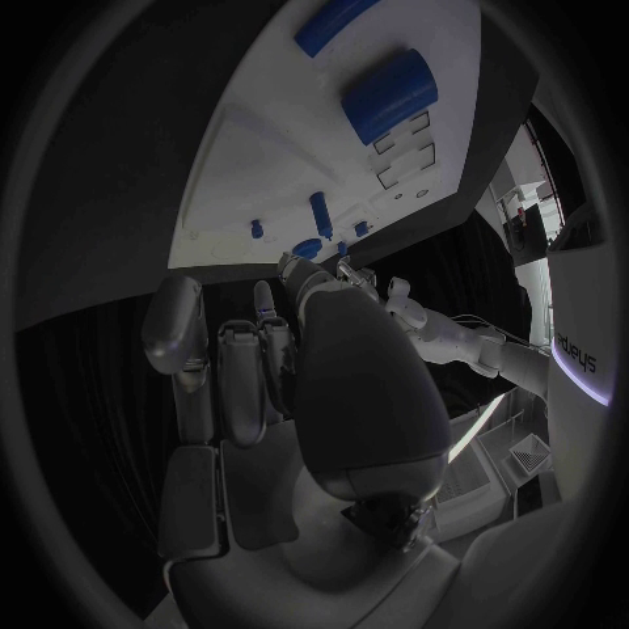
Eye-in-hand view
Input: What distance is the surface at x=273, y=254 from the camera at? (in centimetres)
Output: Roughly 32.2 centimetres.
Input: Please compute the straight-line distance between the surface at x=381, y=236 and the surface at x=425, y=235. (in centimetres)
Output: About 27.8 centimetres apart.
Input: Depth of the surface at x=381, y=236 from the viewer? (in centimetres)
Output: The depth is 43.9 centimetres.
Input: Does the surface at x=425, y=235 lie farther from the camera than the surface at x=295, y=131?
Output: Yes.
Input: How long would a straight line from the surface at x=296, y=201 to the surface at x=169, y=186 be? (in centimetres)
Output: Estimated: 12.4 centimetres.
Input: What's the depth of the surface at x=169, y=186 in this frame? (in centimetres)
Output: About 10.6 centimetres from the camera.
